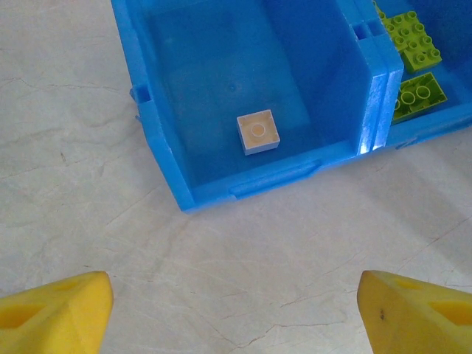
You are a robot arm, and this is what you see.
Question: If your gaze crosses the photo side to side and lands on the lime green lego at <422, 92> earlier than the beige lego at <259, 136>, which edge is it heading toward, right or left?
a) left
b) right
Answer: a) left

Question: If the robot pushed the lime green lego at <422, 92> sideways toward the beige lego at <259, 136>, would it push to the right or left, as seen by the camera?
a) right
b) left
Answer: b) left

